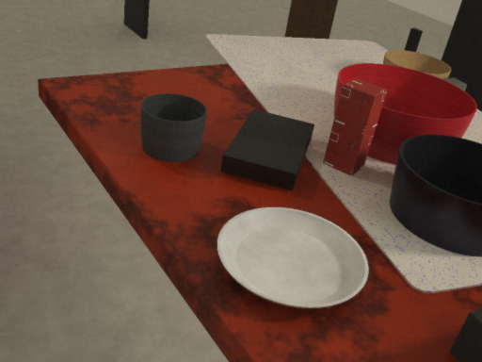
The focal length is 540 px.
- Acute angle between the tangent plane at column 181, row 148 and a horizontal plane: 84 degrees
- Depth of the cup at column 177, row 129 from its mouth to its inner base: 4.7 centimetres
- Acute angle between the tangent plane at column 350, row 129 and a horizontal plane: 90 degrees
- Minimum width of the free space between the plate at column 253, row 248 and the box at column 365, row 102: 12.1 centimetres
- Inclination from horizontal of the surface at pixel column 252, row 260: 0 degrees
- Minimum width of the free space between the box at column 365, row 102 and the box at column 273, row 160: 2.2 centimetres
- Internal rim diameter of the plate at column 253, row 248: 12.5 centimetres
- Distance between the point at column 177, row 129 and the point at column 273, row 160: 10.7 centimetres
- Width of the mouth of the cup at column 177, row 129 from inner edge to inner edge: 6.9 centimetres
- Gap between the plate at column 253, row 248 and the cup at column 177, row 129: 12.0 centimetres
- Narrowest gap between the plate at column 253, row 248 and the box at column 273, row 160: 5.4 centimetres
